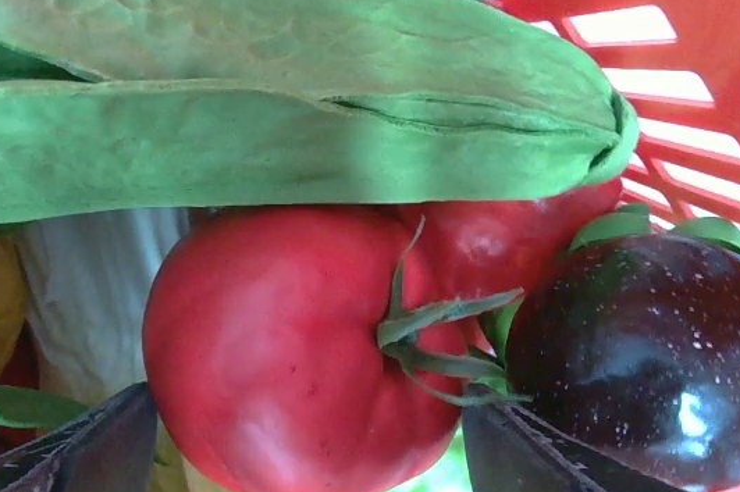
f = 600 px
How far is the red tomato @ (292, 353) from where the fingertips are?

I estimate 3.2 cm.

